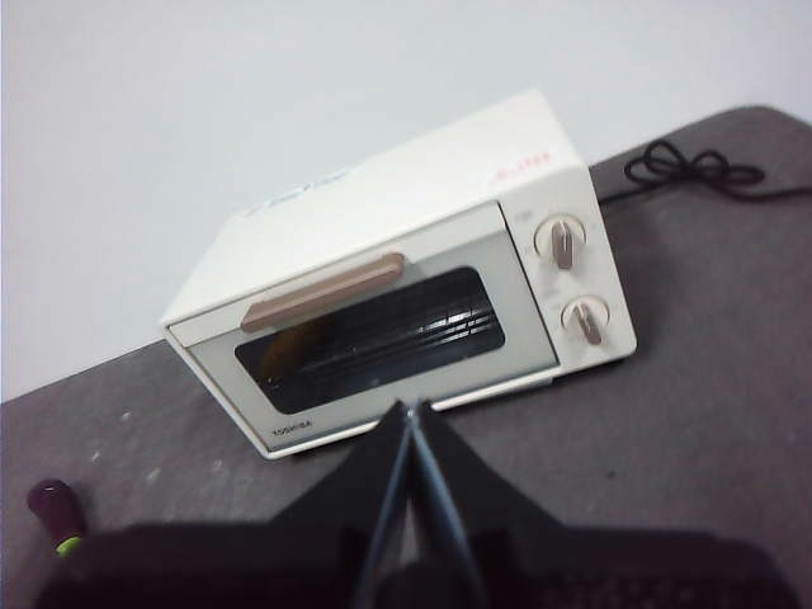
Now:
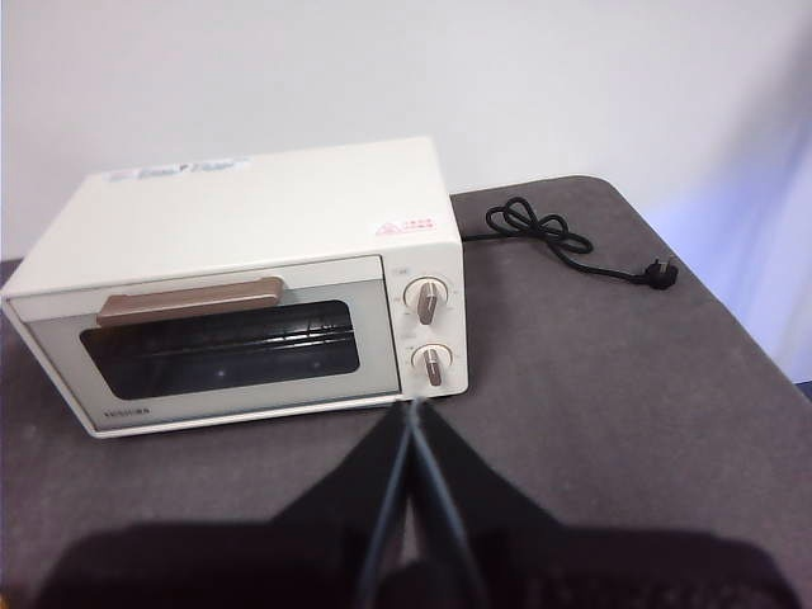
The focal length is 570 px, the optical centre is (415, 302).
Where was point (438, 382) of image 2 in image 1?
[598, 341]
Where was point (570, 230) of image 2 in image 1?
[731, 163]
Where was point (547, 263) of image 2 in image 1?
[711, 204]
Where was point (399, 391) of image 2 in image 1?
[556, 363]
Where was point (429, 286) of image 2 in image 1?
[560, 225]
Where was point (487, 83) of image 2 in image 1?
[596, 37]
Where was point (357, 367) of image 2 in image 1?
[503, 341]
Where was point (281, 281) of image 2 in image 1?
[401, 255]
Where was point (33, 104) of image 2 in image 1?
[185, 181]
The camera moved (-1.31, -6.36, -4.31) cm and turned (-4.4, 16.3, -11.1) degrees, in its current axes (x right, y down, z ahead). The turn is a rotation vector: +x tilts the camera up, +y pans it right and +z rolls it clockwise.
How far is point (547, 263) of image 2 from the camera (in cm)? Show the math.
Same point in image 1: (711, 204)
Lens distortion: small
Corrected for the turn = (711, 204) rotated by (4.4, -16.3, 11.1) degrees = (546, 210)
Shift in y = 210 − 263 = -53 px
Pixels from centre = 210 − 302 = -92 px
Depth = (focal length × move down − pixels from centre × move ahead) / shift = (570 × (-6.36) − (-92) × (-4.31)) / (-53) = (-3625.2 − 396.52) / (-53) = -4021.72 / (-53) = 75.9 cm
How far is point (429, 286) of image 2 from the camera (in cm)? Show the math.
Same point in image 1: (560, 225)
Lens distortion: small
Corrected for the turn = (560, 225) rotated by (4.4, -16.3, 11.1) degrees = (412, 197)
Shift in y = 197 − 286 = -89 px
Pixels from centre = 197 − 302 = -105 px
Depth = (focal length × move down − pixels from centre × move ahead) / shift = (570 × (-6.36) − (-105) × (-4.31)) / (-89) = (-3625.2 − 452.55) / (-89) = -4077.75 / (-89) = 45.8 cm
